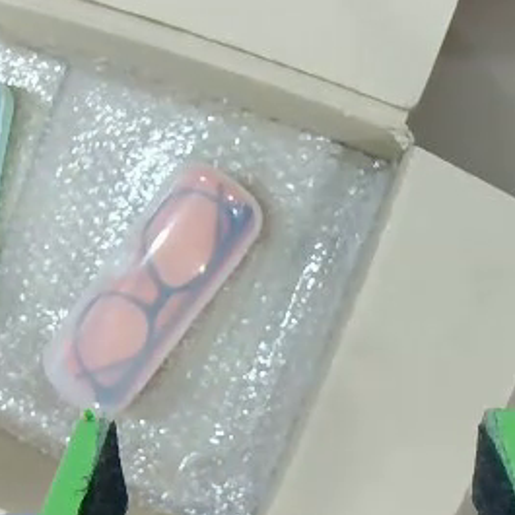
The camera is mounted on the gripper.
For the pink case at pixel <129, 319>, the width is 59 mm.
